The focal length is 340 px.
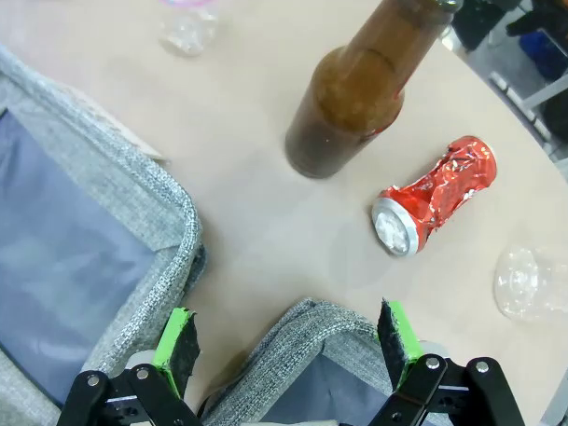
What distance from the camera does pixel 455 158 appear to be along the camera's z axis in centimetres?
26.2

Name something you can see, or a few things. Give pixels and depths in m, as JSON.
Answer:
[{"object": "crushed red can", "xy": [436, 196], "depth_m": 0.255}]

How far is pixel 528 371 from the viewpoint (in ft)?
0.959

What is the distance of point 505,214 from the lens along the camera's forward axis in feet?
1.031

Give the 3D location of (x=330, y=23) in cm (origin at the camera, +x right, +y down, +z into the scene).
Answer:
(4.9, -19.6, 31.2)

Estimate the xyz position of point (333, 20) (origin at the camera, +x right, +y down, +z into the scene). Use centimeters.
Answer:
(5.2, -20.1, 31.4)

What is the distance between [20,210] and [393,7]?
0.301 meters

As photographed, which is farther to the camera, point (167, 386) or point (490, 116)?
point (490, 116)

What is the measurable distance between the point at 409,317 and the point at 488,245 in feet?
0.386

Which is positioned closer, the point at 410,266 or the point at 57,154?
the point at 57,154

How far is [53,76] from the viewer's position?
0.836ft

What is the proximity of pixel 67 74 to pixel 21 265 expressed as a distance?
0.180 m

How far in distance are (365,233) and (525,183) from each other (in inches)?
8.97

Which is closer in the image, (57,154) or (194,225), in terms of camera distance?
(194,225)

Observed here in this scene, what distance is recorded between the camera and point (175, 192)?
16.9 cm

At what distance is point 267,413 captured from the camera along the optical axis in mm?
235

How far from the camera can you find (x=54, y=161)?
0.239 m

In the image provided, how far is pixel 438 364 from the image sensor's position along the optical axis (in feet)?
0.290
